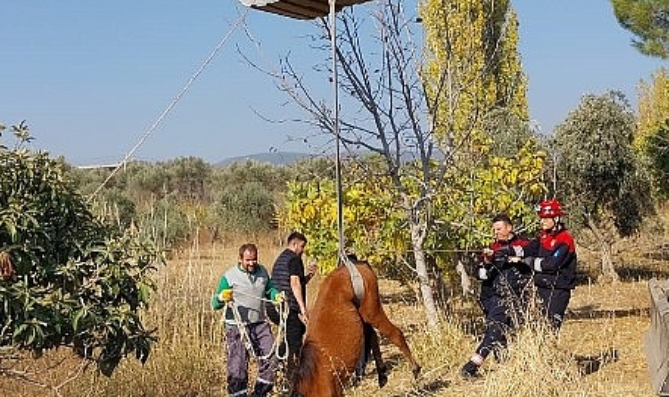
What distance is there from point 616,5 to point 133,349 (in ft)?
38.9

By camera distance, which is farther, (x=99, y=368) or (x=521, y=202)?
(x=521, y=202)

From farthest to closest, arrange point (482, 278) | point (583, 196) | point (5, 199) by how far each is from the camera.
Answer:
point (583, 196)
point (482, 278)
point (5, 199)

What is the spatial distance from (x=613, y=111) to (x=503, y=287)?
7881 millimetres

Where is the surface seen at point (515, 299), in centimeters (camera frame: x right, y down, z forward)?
(157, 87, 811)

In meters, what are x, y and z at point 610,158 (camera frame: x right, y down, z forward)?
(4.46, -0.65, 15.00)

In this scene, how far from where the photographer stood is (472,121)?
9.32 meters

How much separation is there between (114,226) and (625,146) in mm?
11485

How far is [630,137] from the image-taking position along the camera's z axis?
15454mm

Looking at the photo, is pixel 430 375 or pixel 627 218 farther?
pixel 627 218

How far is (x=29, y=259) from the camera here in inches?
183

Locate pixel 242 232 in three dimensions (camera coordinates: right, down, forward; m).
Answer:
(-2.16, 0.80, 22.00)

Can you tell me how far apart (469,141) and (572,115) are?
5.36 metres

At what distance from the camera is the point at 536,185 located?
452 inches

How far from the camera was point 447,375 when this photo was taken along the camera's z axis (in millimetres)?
8600

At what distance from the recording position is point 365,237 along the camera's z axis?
11.1 meters

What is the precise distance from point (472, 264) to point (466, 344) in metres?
3.00

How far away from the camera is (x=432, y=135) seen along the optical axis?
927cm

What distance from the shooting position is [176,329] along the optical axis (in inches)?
360

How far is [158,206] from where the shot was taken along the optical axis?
19.8 meters

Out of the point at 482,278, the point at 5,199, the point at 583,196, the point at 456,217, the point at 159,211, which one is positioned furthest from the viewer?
the point at 159,211

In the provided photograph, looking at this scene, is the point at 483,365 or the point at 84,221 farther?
the point at 483,365

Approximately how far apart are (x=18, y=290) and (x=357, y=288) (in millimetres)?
2764
